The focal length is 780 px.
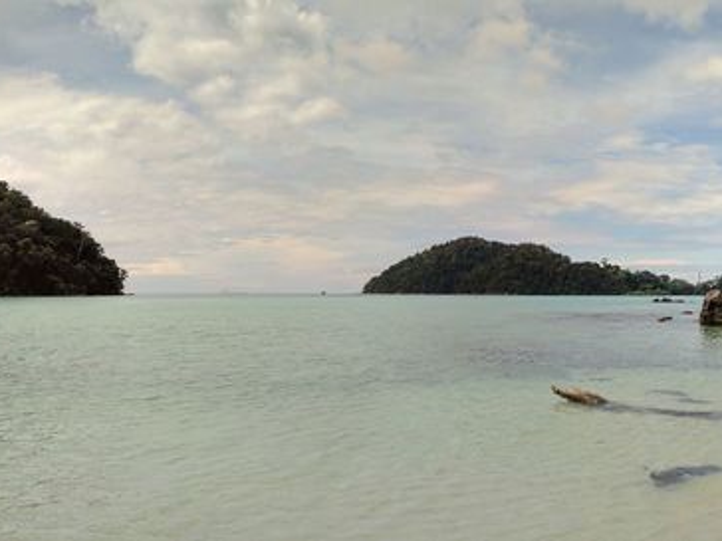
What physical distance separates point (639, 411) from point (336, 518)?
10.5 meters

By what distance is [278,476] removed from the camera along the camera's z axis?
1201 cm

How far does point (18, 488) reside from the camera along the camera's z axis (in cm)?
1165

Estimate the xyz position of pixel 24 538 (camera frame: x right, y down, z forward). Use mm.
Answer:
(-3783, 3042, 9356)

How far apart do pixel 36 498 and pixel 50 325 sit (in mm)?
52595

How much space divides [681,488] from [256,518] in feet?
19.1

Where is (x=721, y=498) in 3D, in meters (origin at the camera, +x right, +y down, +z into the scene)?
(4.82, 3.06, 10.03)

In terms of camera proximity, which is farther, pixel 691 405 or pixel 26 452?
pixel 691 405

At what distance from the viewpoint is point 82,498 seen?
11.0 meters

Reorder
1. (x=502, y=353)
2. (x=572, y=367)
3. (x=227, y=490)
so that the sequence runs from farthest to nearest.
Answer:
(x=502, y=353), (x=572, y=367), (x=227, y=490)

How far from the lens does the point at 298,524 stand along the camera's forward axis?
954 centimetres

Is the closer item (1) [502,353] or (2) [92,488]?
(2) [92,488]

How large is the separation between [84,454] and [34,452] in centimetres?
97

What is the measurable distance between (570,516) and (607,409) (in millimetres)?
9205

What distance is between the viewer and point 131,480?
12.0 m

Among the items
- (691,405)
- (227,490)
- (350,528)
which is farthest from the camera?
(691,405)

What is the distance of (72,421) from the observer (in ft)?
58.1

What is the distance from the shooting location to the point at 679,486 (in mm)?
10707

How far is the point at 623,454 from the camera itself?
1293 cm

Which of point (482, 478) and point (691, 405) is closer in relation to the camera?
point (482, 478)

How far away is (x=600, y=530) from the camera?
8933 millimetres

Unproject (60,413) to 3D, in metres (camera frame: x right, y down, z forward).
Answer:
(-6.86, 3.29, 18.90)

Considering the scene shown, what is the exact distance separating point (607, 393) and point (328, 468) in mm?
11698
